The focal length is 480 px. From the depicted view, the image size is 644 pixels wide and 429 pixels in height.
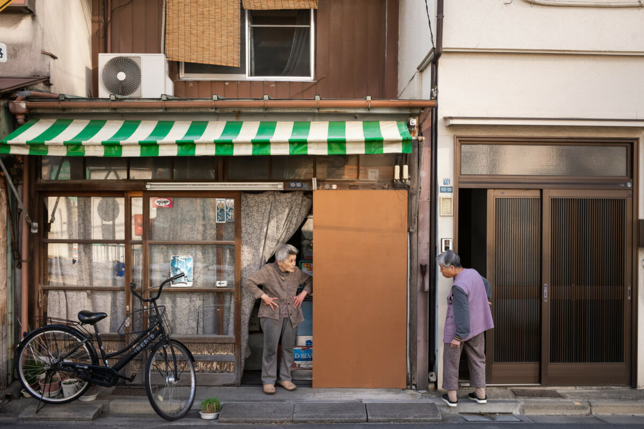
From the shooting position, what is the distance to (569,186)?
6.66 metres

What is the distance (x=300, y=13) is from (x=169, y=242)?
433 cm

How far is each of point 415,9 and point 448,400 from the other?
5439 mm

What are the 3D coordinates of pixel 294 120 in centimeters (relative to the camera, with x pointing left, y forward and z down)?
(37, 657, -128)

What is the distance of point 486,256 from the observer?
264 inches

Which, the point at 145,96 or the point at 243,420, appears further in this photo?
the point at 145,96

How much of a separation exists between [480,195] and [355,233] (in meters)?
2.31

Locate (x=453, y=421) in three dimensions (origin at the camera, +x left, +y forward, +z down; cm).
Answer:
(-156, 573, 245)

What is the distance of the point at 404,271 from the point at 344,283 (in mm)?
834

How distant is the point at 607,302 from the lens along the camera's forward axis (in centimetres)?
671

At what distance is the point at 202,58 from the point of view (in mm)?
7750

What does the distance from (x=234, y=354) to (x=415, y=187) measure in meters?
3.42

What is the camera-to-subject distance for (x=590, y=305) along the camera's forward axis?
6707mm

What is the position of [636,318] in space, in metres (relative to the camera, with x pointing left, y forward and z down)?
(-4.33, 6.65, 1.44)

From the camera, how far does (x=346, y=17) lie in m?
7.98

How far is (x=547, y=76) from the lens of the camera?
6543mm

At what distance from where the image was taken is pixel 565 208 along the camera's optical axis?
6.68m

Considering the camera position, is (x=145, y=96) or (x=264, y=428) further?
(x=145, y=96)

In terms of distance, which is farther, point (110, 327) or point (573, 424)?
point (110, 327)

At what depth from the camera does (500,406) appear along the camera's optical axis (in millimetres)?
6020

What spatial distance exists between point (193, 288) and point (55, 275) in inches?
77.7
